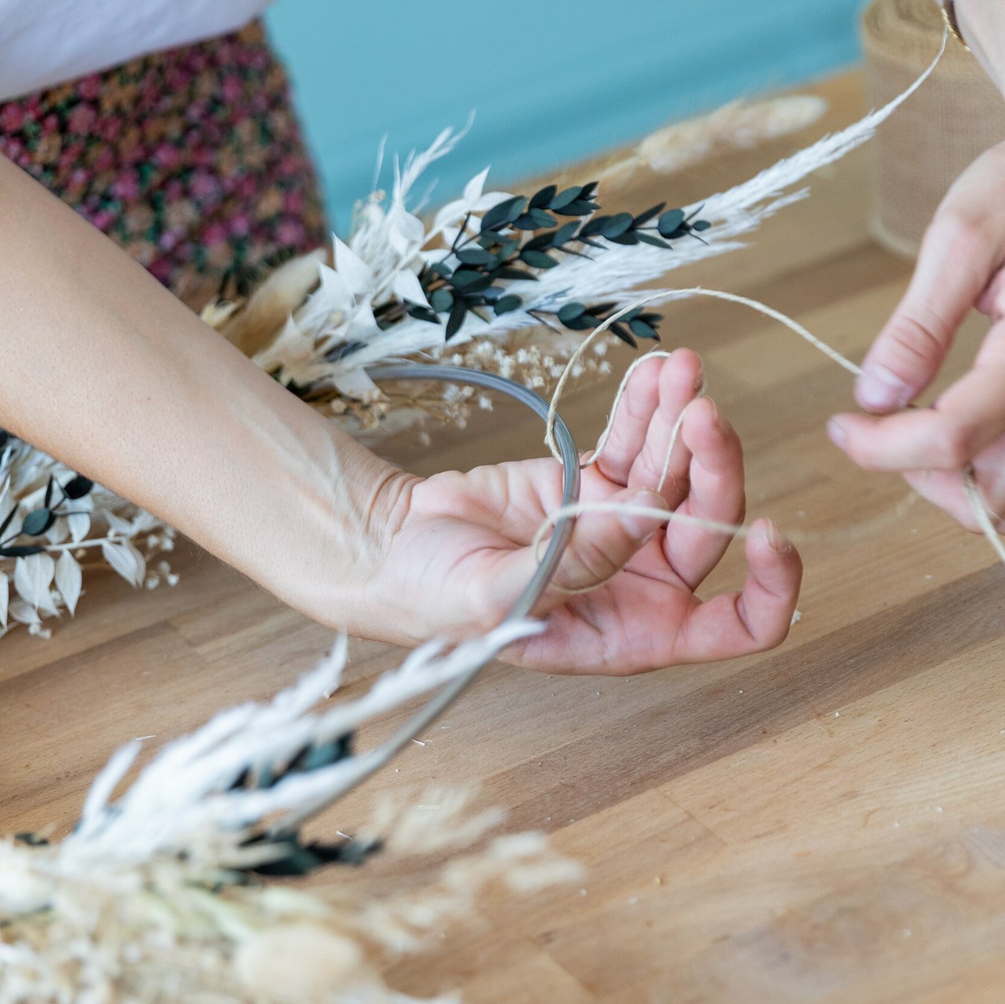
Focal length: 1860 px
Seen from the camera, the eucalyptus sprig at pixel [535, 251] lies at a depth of 84.5 cm.
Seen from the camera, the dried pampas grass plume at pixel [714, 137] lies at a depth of 88.3 cm.
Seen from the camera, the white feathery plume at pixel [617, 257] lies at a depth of 83.6 cm.
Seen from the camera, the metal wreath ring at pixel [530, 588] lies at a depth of 65.5 cm.
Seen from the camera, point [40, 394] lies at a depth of 74.1 cm.
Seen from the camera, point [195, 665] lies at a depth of 80.2 cm.
